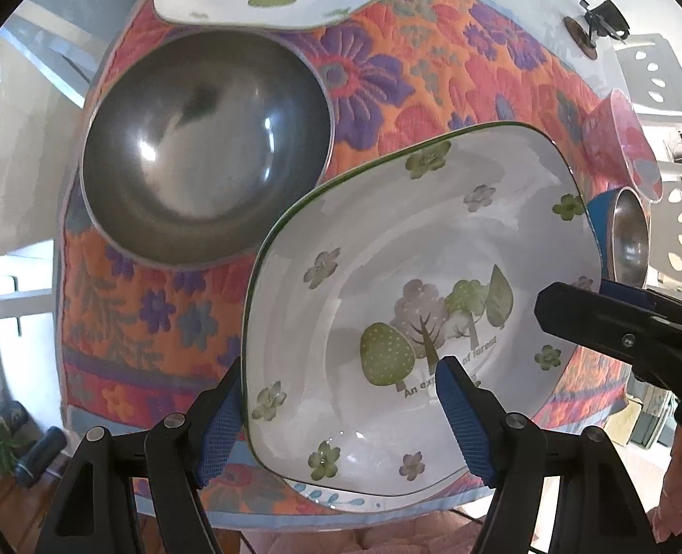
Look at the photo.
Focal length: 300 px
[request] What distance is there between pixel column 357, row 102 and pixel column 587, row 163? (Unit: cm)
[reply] About 28.1 centimeters.
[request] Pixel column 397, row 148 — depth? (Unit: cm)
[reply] Looks like 18.6 centimeters.
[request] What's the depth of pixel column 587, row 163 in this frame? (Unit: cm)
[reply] Roughly 24.0 centimeters.
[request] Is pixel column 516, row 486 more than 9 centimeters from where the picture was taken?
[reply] no
